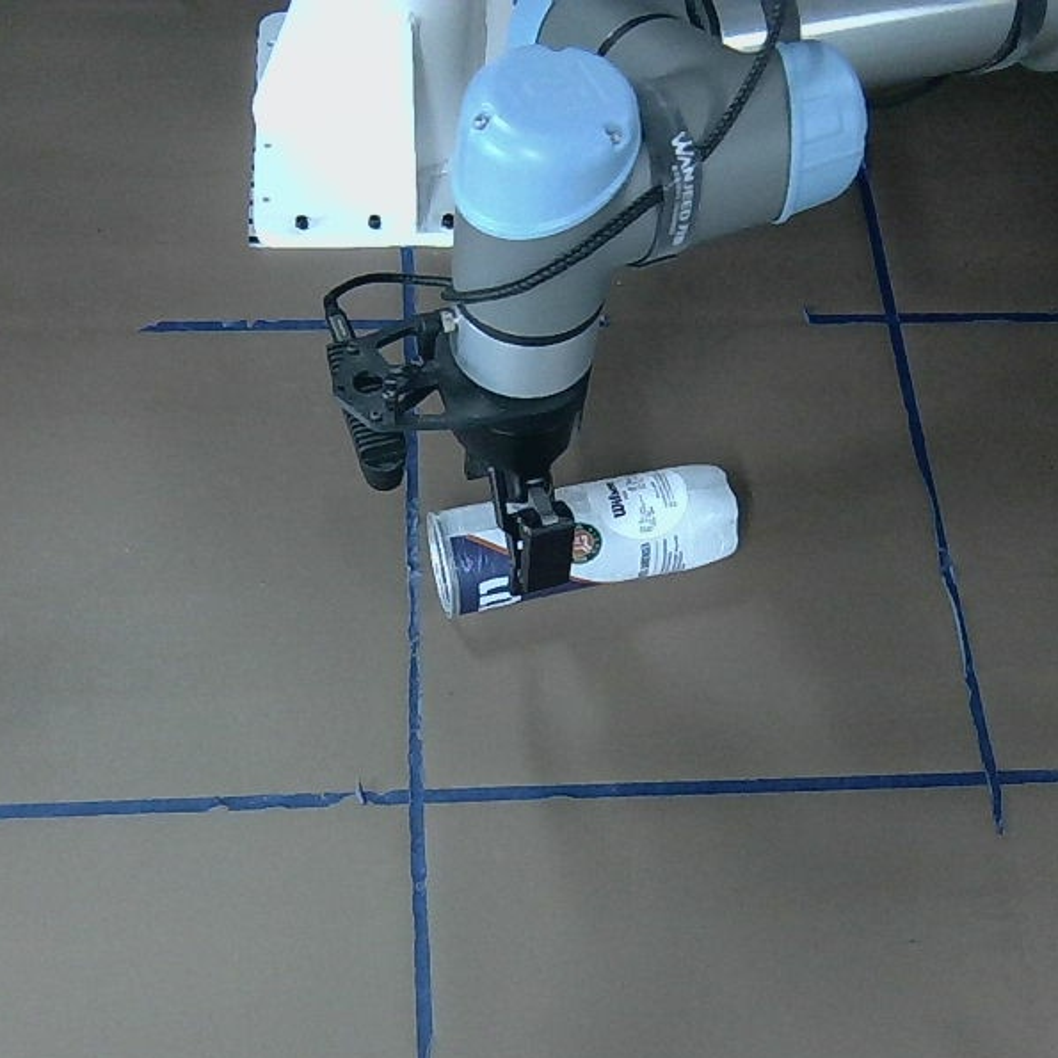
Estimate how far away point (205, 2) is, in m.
1.130
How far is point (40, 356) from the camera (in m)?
0.967
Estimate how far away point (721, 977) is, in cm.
79.2
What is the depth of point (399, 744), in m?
0.846
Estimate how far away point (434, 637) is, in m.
0.881
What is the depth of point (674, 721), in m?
0.865
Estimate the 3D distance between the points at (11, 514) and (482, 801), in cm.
41.2
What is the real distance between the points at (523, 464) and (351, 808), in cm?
28.4
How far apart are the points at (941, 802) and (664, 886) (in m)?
0.205
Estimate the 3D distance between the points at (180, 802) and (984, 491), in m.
0.648
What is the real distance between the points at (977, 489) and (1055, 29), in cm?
33.6
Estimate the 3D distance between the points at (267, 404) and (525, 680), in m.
0.304
